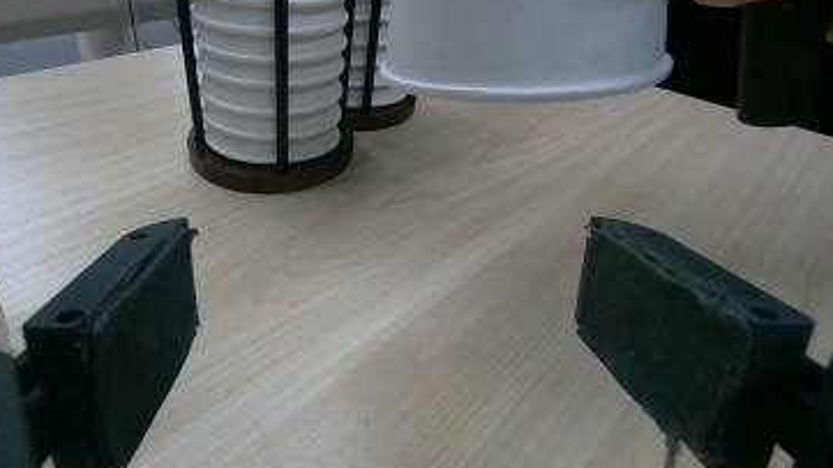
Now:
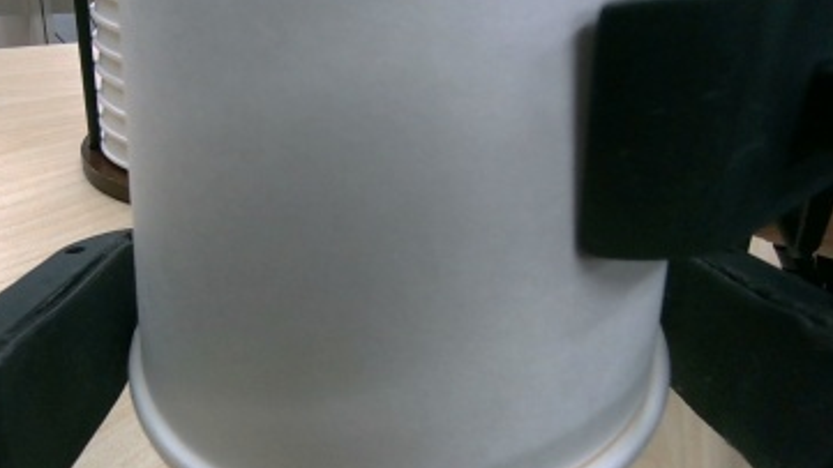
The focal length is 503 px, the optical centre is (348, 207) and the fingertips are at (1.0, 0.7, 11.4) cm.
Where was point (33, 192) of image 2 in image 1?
[150, 184]
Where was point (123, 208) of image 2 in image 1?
[229, 194]
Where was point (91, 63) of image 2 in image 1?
[193, 60]
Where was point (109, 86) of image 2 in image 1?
[211, 81]
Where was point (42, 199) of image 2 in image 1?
[159, 189]
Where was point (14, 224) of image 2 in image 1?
[138, 213]
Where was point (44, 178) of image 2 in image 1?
[159, 170]
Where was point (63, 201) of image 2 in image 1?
[176, 191]
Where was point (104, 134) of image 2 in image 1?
[207, 127]
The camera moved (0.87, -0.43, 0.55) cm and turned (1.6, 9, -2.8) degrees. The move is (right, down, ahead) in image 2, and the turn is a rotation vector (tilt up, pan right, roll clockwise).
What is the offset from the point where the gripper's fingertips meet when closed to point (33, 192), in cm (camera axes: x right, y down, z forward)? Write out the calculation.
Match in image 1: (150, 184)
Lens distortion: small, but the parallax is too slight for a reliable depth
Depth by eye ≈ 26.3 cm
Right of the camera ≈ -16.7 cm
Down from the camera ≈ -0.8 cm
Offset = (right, down, depth) − fingertips = (-16.7, -0.8, 26.3) − (1.0, 0.7, 11.4) = (-17.7, -1.5, 14.9) cm
If I closed now, would that point be between the fingertips? no
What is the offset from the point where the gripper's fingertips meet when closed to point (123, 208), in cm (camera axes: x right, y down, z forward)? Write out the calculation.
Match in image 1: (229, 194)
Lens distortion: small, but the parallax is too slight for a reliable depth
Depth by eye ≈ 26.5 cm
Right of the camera = (x − centre x) × depth ÷ focal length = (123 − 348) × 26.5 ÷ 503 = -11.9 cm
Down from the camera = (y − centre y) × depth ÷ focal length = (208 − 207) × 26.5 ÷ 503 = 0.1 cm
Offset = (right, down, depth) − fingertips = (-11.9, 0.1, 26.5) − (1.0, 0.7, 11.4) = (-12.9, -0.6, 15.1) cm
If I closed now, would that point be between the fingertips? no
